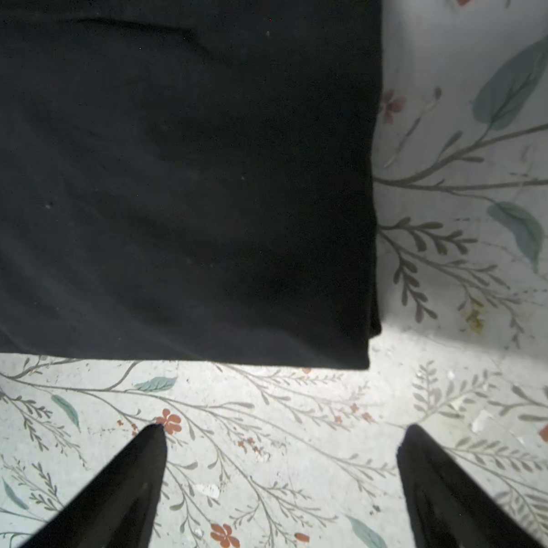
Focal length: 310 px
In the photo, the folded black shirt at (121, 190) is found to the left of the gripper.
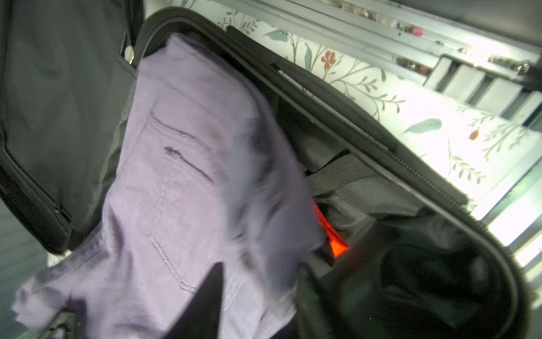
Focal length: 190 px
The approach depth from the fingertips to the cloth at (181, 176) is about 0.093 metres.
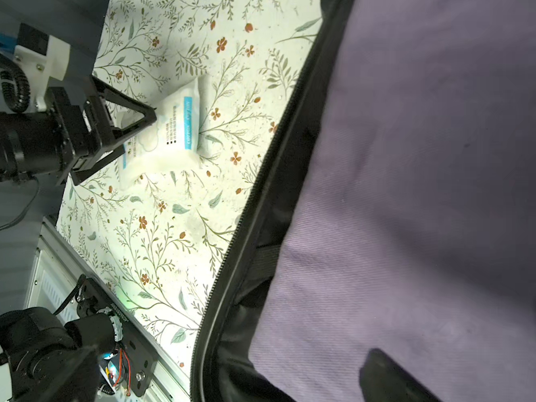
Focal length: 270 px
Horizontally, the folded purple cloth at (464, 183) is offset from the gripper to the right.
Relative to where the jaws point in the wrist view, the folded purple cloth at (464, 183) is 0.039 metres up.
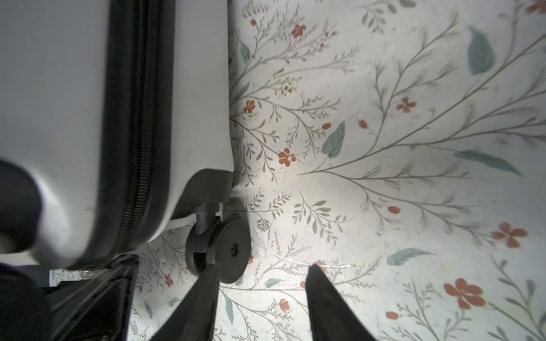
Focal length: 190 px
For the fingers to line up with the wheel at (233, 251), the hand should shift 0.027 metres to the left.
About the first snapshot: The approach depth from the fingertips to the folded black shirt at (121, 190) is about 0.054 metres.
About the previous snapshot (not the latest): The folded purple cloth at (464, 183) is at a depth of 0.131 metres.
